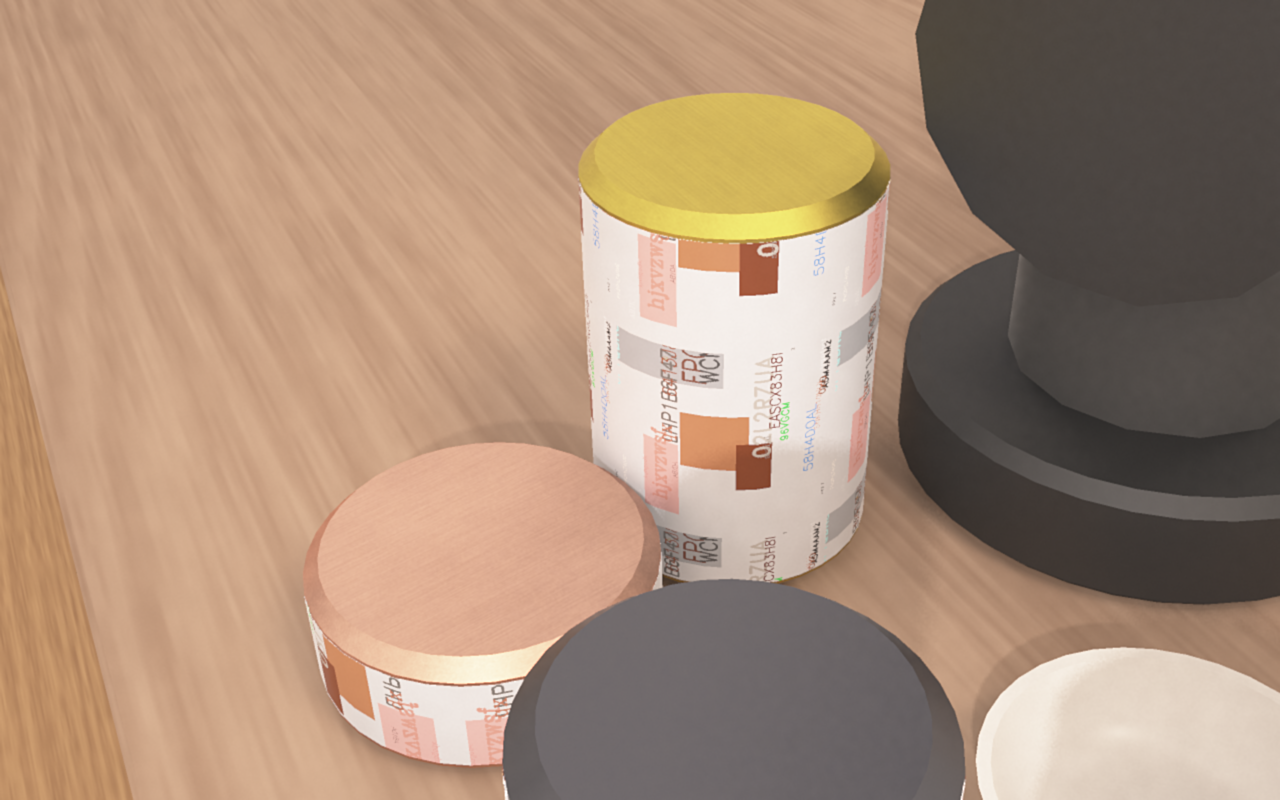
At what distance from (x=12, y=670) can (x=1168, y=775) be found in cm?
124.8

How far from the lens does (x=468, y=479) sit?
14.19 inches

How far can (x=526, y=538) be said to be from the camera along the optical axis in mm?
341

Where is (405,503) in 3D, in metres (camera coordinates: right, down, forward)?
(-0.058, 0.025, 0.353)

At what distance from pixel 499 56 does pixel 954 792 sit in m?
0.572

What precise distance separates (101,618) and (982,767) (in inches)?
8.82

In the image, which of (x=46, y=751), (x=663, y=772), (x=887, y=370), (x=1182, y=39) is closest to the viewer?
(x=663, y=772)

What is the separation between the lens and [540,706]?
165 mm

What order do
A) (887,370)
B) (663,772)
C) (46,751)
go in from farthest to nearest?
(46,751) → (887,370) → (663,772)

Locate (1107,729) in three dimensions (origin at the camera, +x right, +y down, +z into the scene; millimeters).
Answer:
(106, 74, 325)

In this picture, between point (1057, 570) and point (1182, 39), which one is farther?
point (1057, 570)

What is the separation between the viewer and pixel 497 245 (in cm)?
53.1

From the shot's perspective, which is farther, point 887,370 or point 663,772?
point 887,370

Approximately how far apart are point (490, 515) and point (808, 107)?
128 millimetres

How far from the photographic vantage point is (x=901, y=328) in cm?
47.8

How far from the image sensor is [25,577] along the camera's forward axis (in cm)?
144.3

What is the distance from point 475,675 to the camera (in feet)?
1.015

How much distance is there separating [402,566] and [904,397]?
0.512 ft

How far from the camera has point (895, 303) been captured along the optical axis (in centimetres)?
49.1

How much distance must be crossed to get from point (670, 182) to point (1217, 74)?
117 mm

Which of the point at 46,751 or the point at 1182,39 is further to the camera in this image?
the point at 46,751

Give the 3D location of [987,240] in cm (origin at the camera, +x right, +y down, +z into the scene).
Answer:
(12.7, -5.8, 52.5)

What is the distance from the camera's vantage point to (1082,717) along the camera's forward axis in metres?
0.325
